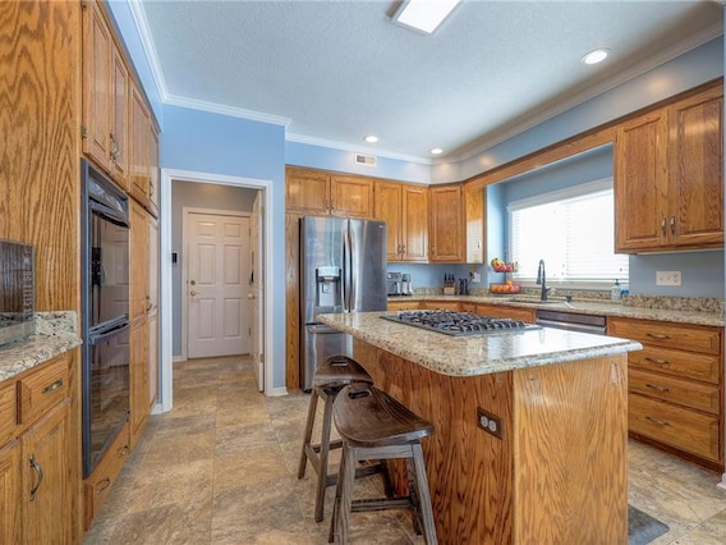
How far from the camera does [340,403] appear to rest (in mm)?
1450

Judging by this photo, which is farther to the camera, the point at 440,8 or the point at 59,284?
the point at 440,8

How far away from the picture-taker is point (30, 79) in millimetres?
1423

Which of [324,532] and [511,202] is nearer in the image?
[324,532]

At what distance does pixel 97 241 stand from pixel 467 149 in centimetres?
390

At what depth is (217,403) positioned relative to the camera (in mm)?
3298

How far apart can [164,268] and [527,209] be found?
3.85 metres

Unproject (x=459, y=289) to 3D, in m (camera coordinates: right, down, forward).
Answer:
(1.30, 0.23, 4.75)

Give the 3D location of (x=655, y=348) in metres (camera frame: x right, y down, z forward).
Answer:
(1.87, 0.49, 2.20)

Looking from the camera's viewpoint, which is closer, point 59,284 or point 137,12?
point 59,284

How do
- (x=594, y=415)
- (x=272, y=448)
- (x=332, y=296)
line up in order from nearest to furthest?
(x=594, y=415) → (x=272, y=448) → (x=332, y=296)

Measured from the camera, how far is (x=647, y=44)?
232 centimetres

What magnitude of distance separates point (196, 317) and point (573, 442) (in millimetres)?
4842

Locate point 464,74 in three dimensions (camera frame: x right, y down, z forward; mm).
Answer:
(787, -1519, 2724)

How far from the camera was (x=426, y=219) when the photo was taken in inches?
181

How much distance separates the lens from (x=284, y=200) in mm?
3624

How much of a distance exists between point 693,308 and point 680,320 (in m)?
0.55

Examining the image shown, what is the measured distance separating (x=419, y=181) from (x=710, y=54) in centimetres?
290

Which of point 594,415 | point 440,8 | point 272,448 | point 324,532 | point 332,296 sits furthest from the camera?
point 332,296

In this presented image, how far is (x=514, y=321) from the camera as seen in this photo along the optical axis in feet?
5.33

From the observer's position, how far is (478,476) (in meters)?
1.24

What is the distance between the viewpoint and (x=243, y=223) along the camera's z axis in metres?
5.28

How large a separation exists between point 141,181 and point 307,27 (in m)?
1.44
